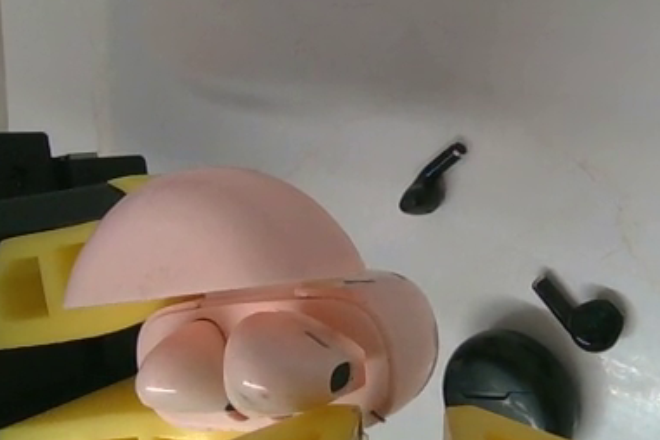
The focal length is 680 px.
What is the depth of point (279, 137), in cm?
32.4
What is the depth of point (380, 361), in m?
0.094
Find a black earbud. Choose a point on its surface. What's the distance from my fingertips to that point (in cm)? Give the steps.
Where the fingertips would meet: pixel (402, 436), depth ≈ 9.4 cm
Black earbud: pixel (421, 200), depth ≈ 25.2 cm
Forward = object depth - fingertip depth = 25.2 - 9.4 = 15.8 cm
Right of the fingertips ≈ 1.0 cm
Down from the fingertips ≈ -3.0 cm
Distance = √(forward² + right² + down²) = √(15.8² + 1.0² + (-3.0)²) = 16.1 cm
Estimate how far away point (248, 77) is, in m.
0.336
